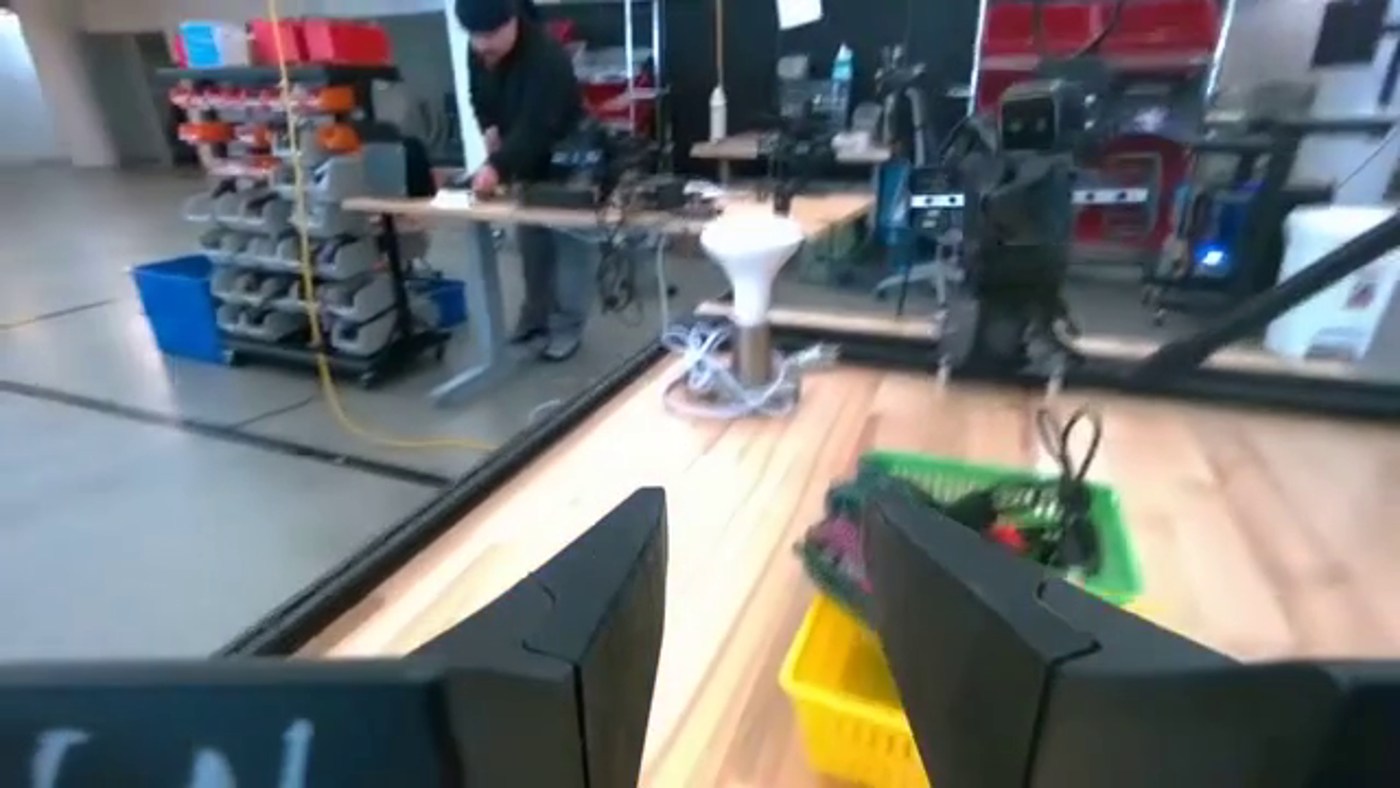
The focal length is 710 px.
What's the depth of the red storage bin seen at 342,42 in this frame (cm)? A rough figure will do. 254
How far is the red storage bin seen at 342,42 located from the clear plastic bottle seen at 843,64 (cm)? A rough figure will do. 294
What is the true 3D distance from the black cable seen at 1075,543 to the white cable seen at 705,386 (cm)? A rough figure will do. 36
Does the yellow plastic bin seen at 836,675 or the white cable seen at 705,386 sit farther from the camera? white cable
